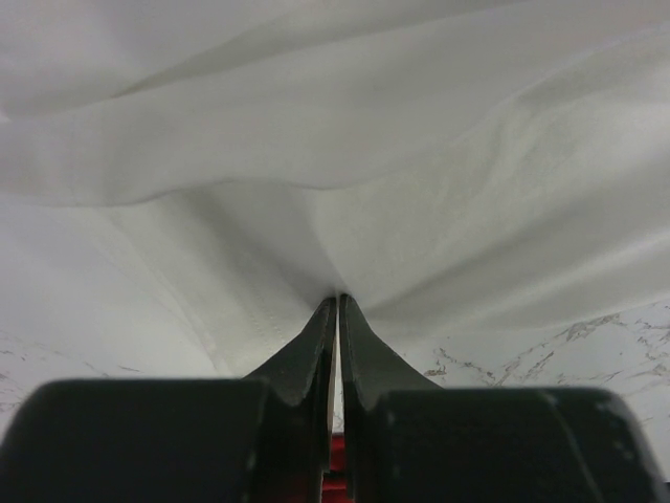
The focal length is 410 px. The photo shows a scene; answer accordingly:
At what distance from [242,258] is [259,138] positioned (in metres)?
0.045

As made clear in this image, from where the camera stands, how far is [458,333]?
0.550 ft

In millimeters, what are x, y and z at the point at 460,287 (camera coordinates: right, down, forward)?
(41, 12, 143)

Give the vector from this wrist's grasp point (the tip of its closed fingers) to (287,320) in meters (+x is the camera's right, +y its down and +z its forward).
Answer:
(-0.019, 0.007, 0.006)

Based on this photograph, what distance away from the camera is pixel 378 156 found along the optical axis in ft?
0.344

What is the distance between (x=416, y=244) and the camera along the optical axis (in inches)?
5.08

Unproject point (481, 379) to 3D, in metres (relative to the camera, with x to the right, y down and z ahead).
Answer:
(0.068, 0.062, 0.200)

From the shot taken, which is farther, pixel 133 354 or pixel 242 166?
pixel 133 354

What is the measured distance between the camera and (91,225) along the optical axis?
120 millimetres

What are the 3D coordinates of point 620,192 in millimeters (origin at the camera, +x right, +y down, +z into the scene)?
(79, -17, 115)

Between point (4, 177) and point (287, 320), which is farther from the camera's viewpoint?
point (287, 320)

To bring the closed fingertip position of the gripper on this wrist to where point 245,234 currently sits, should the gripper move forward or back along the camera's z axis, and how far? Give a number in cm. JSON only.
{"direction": "back", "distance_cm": 2.4}

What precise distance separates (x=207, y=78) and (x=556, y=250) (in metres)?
0.112

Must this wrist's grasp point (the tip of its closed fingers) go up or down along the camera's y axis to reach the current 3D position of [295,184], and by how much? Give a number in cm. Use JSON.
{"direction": "up", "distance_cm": 3.6}

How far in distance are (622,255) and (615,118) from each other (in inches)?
1.87

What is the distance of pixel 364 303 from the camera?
5.82 inches

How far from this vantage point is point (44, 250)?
0.126m

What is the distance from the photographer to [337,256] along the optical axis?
131 millimetres

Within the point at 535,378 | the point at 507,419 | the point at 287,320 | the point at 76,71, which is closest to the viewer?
the point at 507,419

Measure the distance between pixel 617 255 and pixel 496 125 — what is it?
0.064 metres

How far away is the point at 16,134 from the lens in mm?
98

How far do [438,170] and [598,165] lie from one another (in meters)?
0.044

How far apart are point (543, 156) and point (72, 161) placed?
122 millimetres

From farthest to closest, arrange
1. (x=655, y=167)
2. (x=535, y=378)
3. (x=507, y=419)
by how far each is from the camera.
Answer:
(x=535, y=378), (x=655, y=167), (x=507, y=419)

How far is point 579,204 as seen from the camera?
4.67 inches

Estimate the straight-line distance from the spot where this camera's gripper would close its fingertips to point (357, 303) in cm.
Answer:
0.8

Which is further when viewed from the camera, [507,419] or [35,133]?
[35,133]
